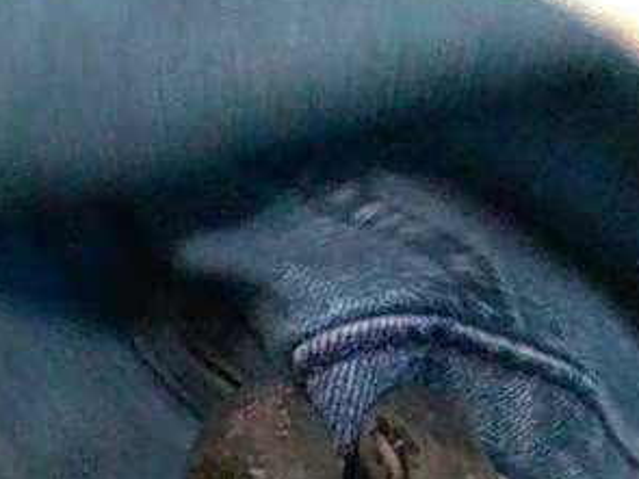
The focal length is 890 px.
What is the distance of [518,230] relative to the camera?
0.388ft

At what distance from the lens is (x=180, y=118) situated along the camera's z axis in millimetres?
108

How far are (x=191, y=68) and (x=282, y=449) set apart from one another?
0.054m

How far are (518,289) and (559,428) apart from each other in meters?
0.019

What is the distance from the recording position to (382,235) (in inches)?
4.38

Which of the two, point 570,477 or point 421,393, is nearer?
point 421,393

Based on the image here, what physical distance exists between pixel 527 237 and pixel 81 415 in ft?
0.216

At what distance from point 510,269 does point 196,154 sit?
0.141 feet

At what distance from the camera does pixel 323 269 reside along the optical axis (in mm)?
107

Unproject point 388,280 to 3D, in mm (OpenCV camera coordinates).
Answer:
(8, 5, 107)

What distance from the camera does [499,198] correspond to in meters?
0.117

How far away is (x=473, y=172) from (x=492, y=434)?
34 millimetres

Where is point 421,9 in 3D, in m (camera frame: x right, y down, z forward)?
(0.012, -0.027, 0.110)

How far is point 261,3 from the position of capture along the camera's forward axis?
0.113 metres

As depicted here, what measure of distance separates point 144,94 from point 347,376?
43 mm

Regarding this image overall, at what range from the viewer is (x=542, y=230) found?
119 millimetres

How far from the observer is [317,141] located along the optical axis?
0.110 metres

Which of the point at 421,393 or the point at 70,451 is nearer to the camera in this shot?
the point at 421,393

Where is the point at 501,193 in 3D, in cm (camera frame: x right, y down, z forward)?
(2.4, -0.6, 11.7)

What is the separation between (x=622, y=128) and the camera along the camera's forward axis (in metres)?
0.112
